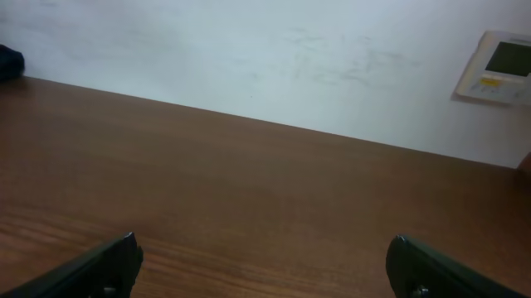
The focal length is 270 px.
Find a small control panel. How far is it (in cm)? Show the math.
Location: (496, 67)
Endpoints: (493, 100), (504, 32)
Apparent span = √((504 − 493)² + (100 − 32)²) = 69 px
Real span ≈ 12.9 cm
Depth = focal length × real span / apparent span = 270 × 12.9 / 69 = 50.5 cm
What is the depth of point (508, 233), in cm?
40.1
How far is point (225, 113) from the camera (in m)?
0.632
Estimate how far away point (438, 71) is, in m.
0.539
